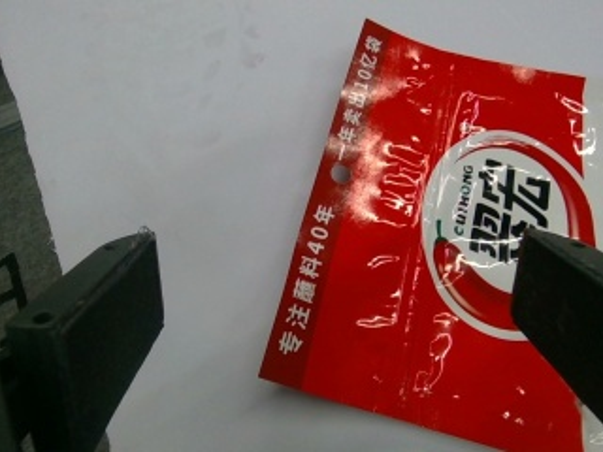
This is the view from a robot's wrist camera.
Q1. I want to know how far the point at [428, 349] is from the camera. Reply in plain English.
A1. The z-distance from the camera to the point at [428, 349] is 13.6 cm.

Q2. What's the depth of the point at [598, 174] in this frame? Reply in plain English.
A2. The point at [598, 174] is at a depth of 16.2 cm.

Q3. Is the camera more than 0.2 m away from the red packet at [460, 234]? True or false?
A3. False.

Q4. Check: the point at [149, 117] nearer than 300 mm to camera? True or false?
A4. True.

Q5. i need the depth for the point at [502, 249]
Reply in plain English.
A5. The point at [502, 249] appears at a camera distance of 15.0 cm.

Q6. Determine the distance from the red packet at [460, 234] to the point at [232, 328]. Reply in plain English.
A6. The segment joining the red packet at [460, 234] and the point at [232, 328] has a length of 9.2 cm.

